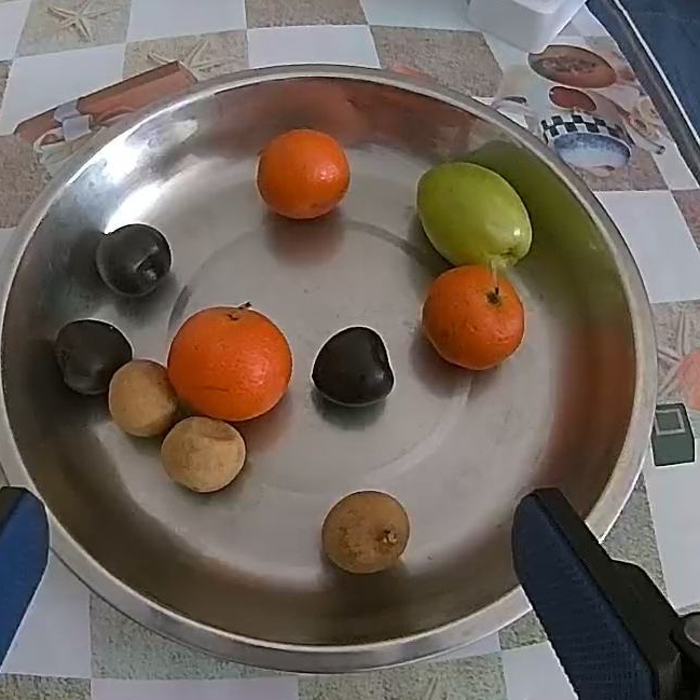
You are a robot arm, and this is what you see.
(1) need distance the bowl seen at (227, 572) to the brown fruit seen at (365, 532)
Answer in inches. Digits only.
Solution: 1.9
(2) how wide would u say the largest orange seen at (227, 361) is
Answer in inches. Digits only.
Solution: 1.6
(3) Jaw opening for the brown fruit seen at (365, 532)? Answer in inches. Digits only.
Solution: 1.0
